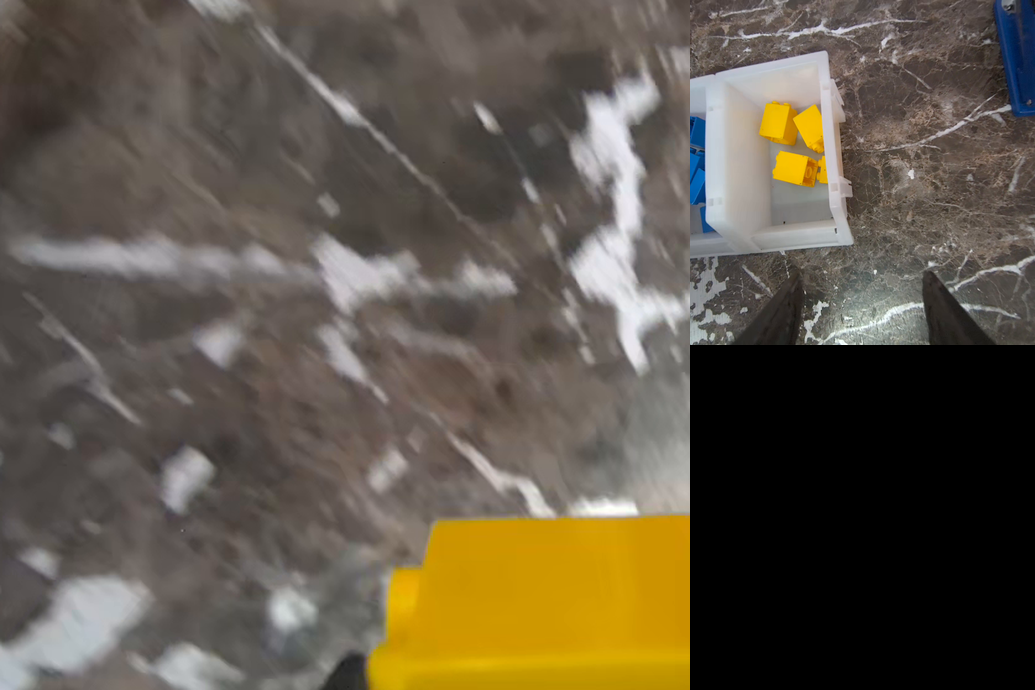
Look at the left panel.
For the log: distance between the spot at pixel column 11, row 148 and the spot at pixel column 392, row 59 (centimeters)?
7.2 cm
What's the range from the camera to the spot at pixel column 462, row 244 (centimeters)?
15.8 cm
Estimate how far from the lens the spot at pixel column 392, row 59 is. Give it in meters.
0.156 m
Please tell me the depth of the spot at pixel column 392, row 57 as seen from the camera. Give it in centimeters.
15.6 cm
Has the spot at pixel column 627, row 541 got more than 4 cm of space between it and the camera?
yes
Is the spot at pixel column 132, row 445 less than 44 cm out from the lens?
yes
